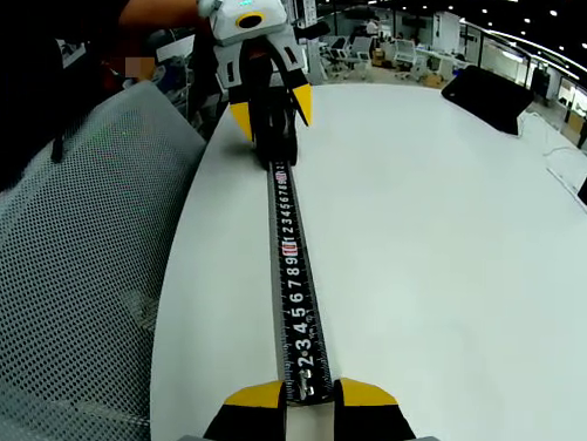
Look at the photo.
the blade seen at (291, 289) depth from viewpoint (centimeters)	15
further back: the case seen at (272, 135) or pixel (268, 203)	case seen at (272, 135)
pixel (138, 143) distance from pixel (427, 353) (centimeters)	36
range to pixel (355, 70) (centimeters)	333
